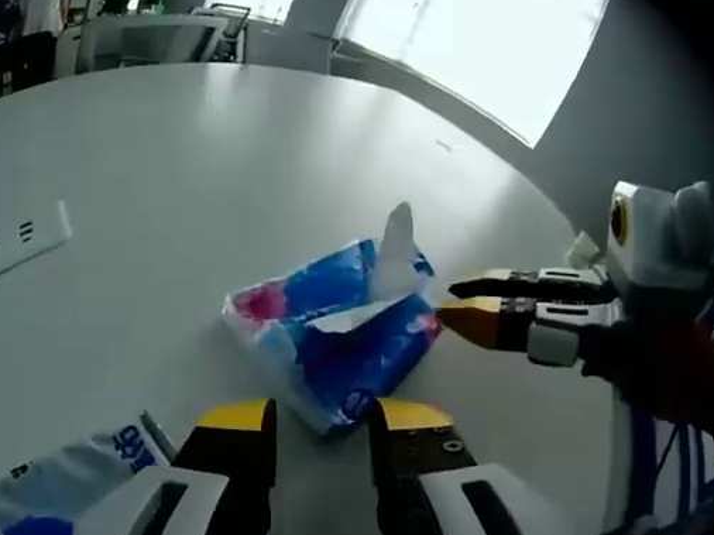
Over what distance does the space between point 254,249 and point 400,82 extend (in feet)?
7.279

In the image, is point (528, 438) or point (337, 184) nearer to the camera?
point (528, 438)

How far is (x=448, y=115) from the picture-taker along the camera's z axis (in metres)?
1.831

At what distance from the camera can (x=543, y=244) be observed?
20.14 inches

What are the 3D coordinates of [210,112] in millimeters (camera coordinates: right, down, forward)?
(-214, -231, 364)

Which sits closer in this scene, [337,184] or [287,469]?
[287,469]

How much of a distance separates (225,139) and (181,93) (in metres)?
0.204

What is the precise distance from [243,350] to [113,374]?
81 millimetres

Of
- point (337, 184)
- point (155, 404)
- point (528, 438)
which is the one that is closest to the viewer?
point (155, 404)

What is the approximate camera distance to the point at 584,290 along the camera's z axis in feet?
0.514

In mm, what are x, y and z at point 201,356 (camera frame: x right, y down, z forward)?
(-88, 51, 149)

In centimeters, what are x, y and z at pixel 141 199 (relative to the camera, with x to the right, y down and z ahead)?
(-18.4, -5.8, 20.5)

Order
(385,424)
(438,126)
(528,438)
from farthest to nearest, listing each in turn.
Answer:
(438,126)
(528,438)
(385,424)

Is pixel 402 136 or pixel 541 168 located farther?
pixel 541 168

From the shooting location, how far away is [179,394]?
5.06 inches

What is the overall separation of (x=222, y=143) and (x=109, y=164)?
139 millimetres

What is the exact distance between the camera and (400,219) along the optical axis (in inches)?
6.27

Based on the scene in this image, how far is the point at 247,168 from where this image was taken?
0.291 meters

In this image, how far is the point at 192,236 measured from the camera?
20.3 centimetres

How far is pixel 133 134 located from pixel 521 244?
1.925 feet

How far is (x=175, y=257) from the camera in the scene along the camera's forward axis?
18.5 cm

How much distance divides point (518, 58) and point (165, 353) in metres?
2.173

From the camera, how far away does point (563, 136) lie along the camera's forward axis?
139.5 centimetres
